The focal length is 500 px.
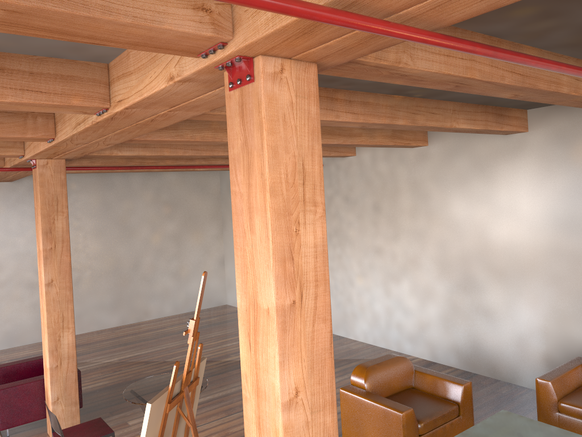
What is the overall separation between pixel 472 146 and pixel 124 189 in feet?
23.7

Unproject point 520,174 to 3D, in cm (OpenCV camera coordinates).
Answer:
(280, -25, 614)

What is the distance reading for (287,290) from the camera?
200 cm

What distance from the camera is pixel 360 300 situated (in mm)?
8457

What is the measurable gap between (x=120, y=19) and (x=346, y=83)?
260 cm

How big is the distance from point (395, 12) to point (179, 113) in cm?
189

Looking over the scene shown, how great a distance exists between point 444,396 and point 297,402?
3641mm

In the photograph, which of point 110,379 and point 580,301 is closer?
point 580,301

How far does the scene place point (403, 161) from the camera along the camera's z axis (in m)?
7.58

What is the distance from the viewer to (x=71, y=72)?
2930 mm

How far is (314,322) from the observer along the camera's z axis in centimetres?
207

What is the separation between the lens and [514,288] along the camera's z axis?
627 cm

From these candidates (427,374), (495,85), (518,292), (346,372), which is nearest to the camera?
(495,85)

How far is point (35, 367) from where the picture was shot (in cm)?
649

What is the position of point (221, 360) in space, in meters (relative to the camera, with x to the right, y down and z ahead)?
(-1.09, 2.60, 7.93)

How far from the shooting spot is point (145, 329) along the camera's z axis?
10.2 metres

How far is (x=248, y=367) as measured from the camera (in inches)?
84.0

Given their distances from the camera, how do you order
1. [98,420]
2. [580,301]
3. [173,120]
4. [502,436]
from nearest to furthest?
[173,120], [502,436], [98,420], [580,301]

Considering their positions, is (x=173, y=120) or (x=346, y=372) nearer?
(x=173, y=120)

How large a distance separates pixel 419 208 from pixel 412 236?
46cm

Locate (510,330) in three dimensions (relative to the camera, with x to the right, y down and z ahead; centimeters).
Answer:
(276, 170, 634)

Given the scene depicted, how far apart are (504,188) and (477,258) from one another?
3.32 ft
